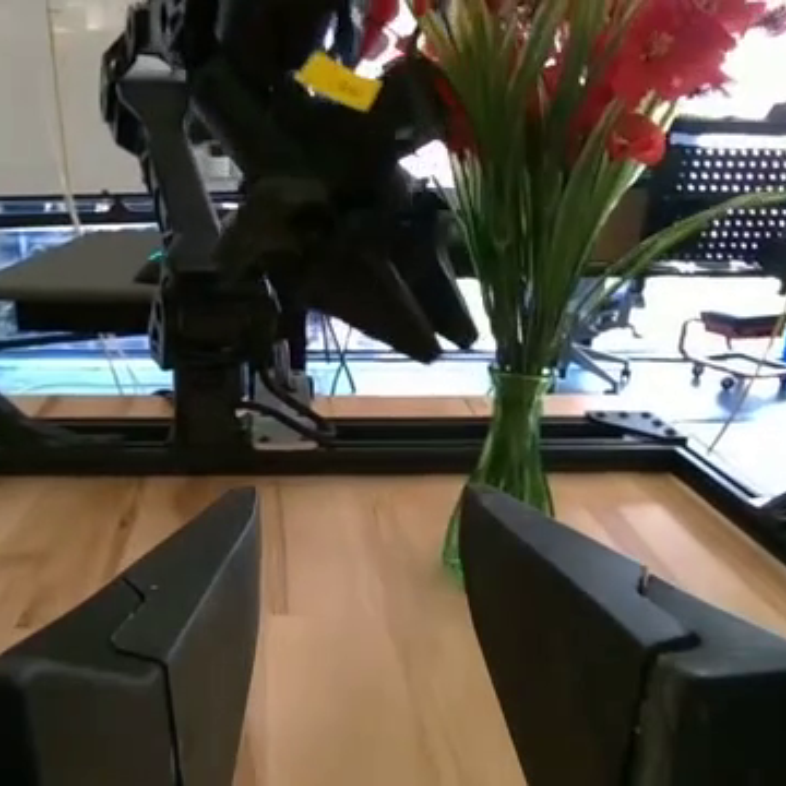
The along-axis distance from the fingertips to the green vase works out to 20.4cm.
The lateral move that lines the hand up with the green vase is 8.6cm right.
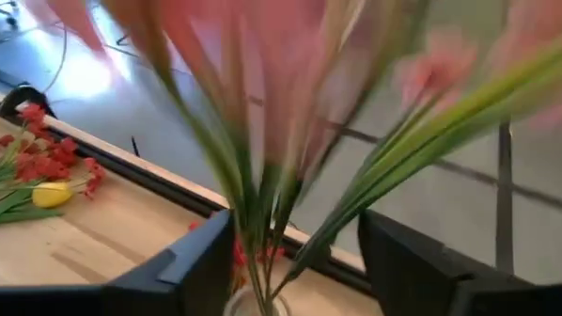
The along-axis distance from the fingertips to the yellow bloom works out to 27.9cm.
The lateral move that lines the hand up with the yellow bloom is 31.2cm left.
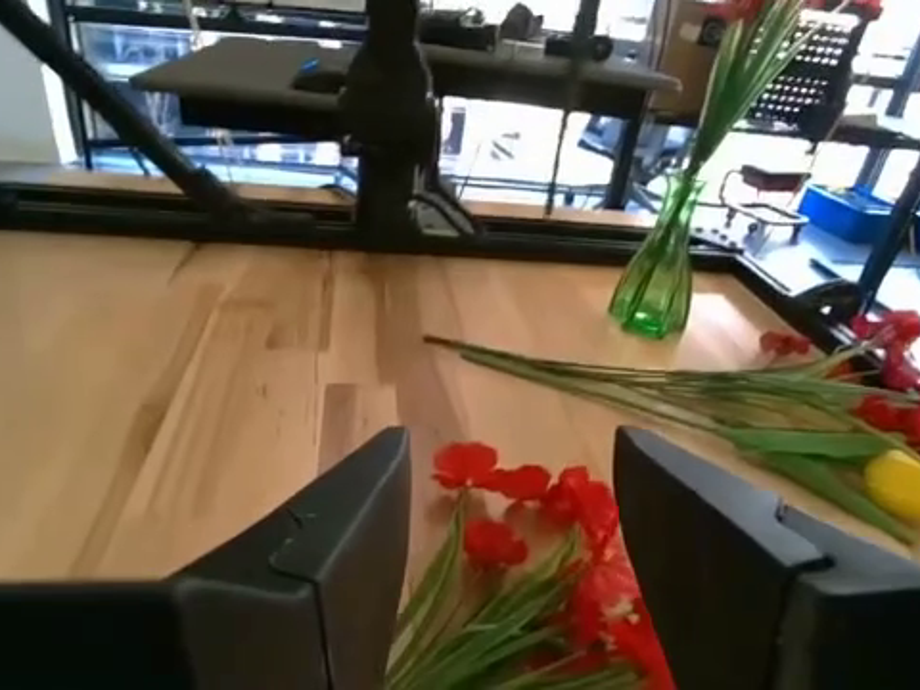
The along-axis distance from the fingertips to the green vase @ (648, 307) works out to 38.7cm.
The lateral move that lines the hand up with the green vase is 14.0cm right.
